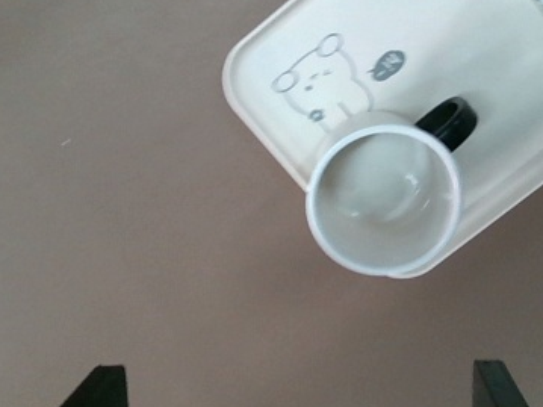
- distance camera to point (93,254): 47 centimetres
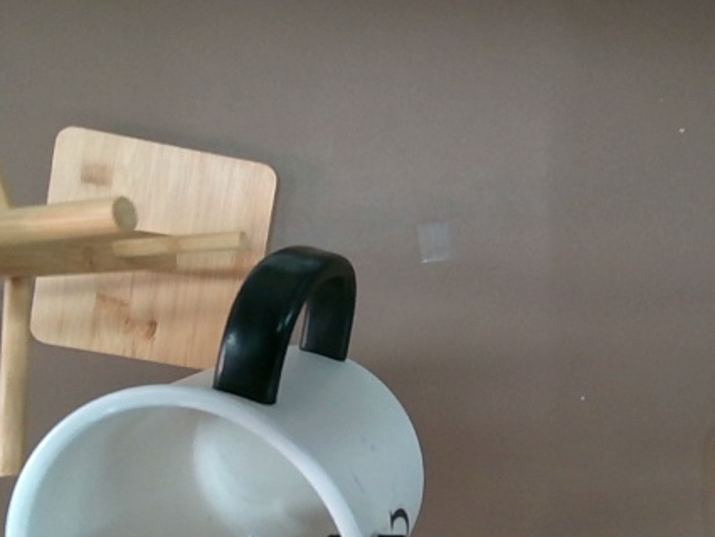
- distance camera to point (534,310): 51 centimetres
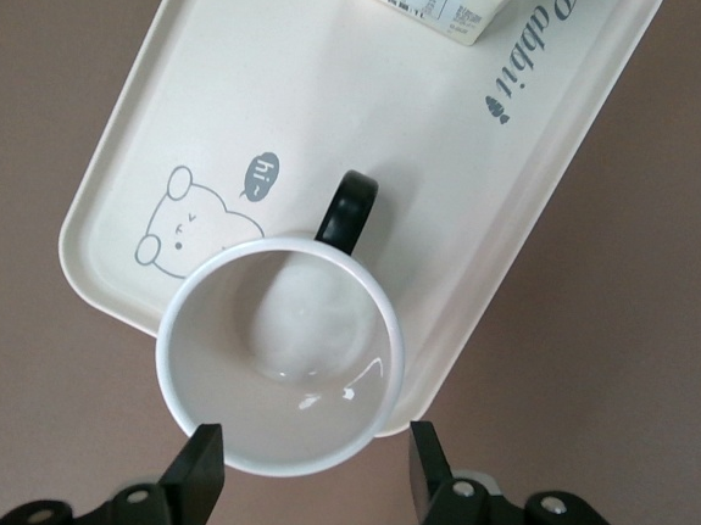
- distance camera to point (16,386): 27 centimetres
